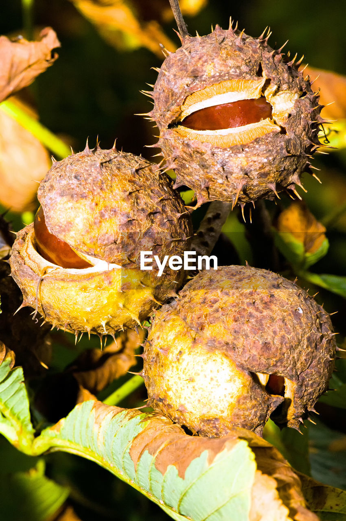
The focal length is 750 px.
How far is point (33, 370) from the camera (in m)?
0.254
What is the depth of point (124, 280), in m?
0.207
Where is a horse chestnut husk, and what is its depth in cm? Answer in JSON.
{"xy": [100, 241], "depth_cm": 20.3}
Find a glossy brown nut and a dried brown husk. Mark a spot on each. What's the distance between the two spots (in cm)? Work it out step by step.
Glossy brown nut: pixel (228, 115), depth ~ 20.6 cm
Dried brown husk: pixel (238, 352), depth ~ 19.6 cm
Difference in the image plane ~ 6.4 cm
Depth difference = 20.6 - 19.6 = 1.0 cm
Distance = sqrt(difference in the image plane**2 + depth difference**2) = sqrt(6.4**2 + 1.0**2) = 6.5 cm
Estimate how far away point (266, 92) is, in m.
0.202
